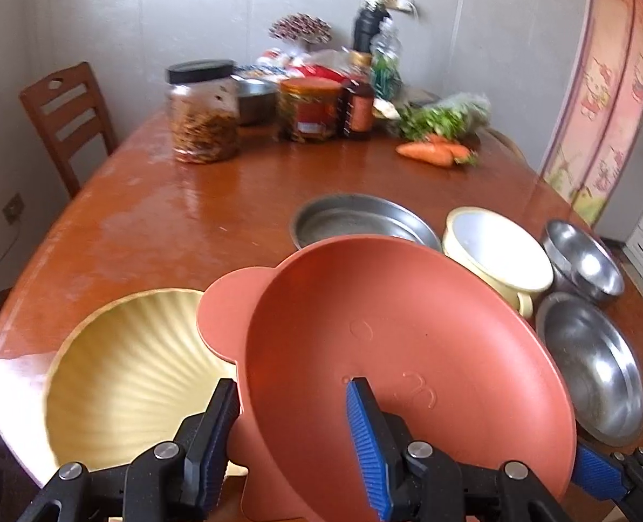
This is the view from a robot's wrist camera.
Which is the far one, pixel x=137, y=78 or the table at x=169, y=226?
pixel x=137, y=78
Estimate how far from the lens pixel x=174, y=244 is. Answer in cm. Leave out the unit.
29
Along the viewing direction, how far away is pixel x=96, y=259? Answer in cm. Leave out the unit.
27
